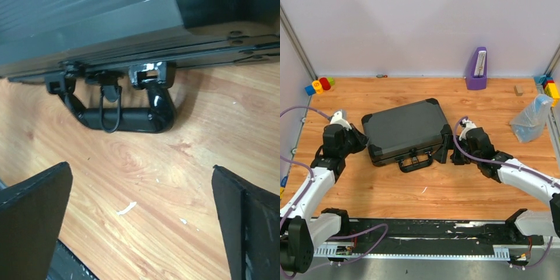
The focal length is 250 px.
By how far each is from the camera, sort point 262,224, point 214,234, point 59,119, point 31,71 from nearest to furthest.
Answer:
point 262,224 → point 214,234 → point 31,71 → point 59,119

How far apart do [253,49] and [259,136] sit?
73 mm

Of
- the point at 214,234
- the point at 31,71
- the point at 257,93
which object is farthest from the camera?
the point at 31,71

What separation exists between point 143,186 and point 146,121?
7.4 centimetres

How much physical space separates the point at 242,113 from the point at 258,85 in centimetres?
2.5

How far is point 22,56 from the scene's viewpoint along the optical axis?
215mm

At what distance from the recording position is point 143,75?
8.11 inches

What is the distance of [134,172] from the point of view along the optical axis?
10.74 inches

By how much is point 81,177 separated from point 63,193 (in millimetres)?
193

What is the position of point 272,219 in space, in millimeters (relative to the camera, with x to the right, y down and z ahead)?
(39, 23, 71)

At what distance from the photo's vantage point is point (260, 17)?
0.344 ft

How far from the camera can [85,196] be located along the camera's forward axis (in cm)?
32.5

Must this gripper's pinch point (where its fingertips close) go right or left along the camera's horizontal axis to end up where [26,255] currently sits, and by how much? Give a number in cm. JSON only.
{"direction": "left", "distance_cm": 4.5}

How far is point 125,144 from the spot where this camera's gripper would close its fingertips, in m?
0.130

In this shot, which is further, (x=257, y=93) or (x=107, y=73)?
(x=107, y=73)

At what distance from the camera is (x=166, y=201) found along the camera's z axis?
25.0cm

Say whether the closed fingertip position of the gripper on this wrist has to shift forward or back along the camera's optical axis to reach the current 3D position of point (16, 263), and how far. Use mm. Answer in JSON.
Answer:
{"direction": "back", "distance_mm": 57}

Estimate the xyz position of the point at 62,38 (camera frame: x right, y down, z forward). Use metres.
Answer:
(-0.055, -0.072, 0.179)

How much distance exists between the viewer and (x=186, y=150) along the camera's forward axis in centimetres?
23.2

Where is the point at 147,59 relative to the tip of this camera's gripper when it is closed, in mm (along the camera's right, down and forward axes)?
(5, -78, 39)

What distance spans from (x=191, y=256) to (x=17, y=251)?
185 mm

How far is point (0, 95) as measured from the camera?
448mm

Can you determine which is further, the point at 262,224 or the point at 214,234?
the point at 214,234

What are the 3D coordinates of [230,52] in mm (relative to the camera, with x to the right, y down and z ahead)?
(57, -56, 156)

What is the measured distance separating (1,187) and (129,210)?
0.968ft

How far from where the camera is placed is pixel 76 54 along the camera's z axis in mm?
188

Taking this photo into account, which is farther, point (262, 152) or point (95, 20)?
point (262, 152)
